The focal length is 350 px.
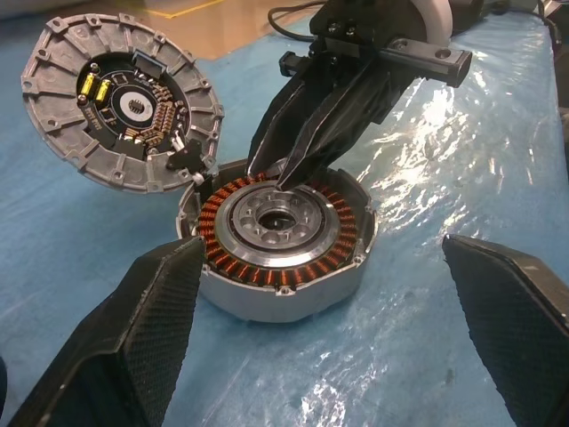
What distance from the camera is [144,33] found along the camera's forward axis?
177mm

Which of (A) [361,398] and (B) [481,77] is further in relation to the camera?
(B) [481,77]

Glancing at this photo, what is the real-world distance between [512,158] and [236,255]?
237mm

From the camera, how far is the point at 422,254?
0.19 meters

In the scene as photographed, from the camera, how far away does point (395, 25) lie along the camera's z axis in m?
0.15

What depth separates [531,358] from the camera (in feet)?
0.22

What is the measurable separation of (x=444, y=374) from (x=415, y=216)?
97mm

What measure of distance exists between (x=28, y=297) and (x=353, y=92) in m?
0.18

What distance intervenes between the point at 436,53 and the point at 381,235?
0.320ft

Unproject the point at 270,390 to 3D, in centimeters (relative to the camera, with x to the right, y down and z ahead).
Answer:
(-0.6, 6.9, 13.7)

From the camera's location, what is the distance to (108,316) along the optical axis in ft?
0.21

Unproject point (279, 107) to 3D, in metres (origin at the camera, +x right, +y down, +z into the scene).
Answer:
(-0.003, -0.051, 0.164)

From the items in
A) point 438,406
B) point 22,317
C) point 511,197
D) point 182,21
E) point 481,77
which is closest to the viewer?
point 438,406

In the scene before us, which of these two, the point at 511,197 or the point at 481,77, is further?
the point at 481,77

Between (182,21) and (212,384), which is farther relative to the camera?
(182,21)

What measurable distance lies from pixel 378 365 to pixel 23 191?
23.3 centimetres

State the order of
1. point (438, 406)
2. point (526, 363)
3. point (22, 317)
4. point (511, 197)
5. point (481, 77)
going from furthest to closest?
1. point (481, 77)
2. point (511, 197)
3. point (22, 317)
4. point (438, 406)
5. point (526, 363)

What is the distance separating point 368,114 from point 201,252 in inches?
4.19

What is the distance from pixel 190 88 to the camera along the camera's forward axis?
18.6 cm

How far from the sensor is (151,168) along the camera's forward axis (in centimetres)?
16.3

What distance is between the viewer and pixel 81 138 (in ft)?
0.48

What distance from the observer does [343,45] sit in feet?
0.53

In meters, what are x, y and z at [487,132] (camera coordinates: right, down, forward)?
(0.173, -0.071, 0.295)
